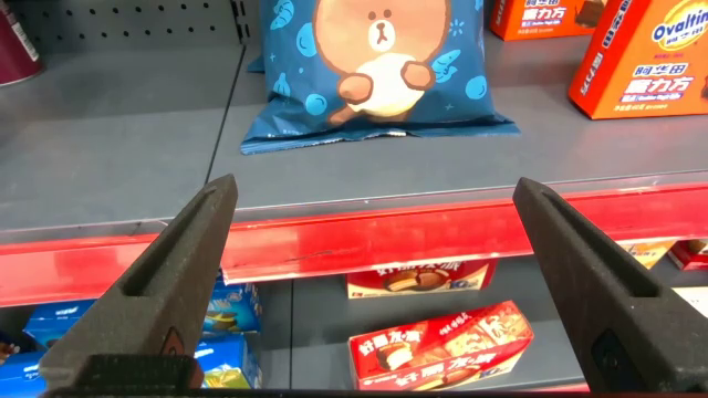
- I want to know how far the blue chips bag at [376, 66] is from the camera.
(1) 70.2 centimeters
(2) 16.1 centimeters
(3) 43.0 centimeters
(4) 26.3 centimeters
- 4
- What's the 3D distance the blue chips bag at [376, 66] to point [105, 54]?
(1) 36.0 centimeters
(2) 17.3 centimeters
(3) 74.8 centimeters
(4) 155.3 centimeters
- 1
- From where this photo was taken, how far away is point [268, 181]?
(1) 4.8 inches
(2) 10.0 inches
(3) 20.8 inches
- 2
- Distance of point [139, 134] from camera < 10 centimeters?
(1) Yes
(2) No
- 2
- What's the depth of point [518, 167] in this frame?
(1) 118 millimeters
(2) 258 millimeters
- 2
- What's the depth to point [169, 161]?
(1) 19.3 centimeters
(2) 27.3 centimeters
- 2
